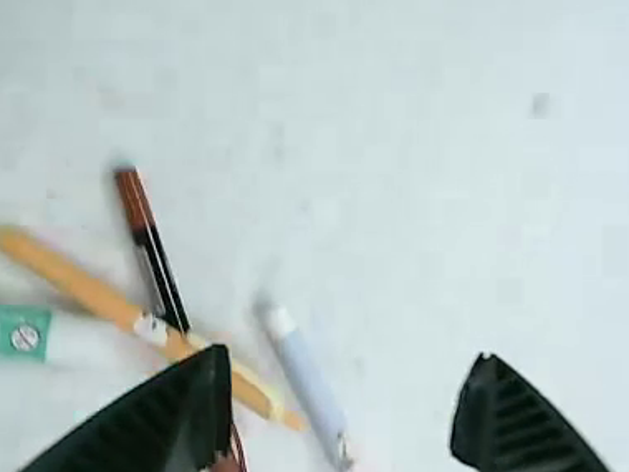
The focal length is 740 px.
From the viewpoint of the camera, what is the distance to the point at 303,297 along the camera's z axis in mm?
326

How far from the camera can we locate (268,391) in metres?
0.315

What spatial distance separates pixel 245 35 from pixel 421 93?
8.8 cm

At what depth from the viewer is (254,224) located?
12.70 inches

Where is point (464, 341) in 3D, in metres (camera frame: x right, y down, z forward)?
(0.069, 0.049, 0.349)

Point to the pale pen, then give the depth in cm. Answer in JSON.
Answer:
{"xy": [328, 426], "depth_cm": 32.3}

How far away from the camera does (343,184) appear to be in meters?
0.339

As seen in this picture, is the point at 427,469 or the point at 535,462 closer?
the point at 535,462

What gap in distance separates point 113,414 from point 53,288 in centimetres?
19.8

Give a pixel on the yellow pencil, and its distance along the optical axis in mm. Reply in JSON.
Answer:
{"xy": [128, 310], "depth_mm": 296}

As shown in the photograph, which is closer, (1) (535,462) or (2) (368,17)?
(1) (535,462)

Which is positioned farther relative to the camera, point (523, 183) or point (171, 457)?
point (523, 183)

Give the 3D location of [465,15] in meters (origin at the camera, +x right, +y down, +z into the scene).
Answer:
(0.074, -0.107, 0.372)

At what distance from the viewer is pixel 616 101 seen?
39.5 cm

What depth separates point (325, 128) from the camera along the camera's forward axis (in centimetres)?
33.9

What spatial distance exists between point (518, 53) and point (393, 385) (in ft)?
0.578

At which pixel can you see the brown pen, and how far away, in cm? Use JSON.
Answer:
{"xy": [163, 292], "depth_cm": 30.4}

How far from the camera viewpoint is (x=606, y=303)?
377 millimetres

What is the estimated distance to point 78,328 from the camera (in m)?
0.292

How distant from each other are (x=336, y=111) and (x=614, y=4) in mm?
172
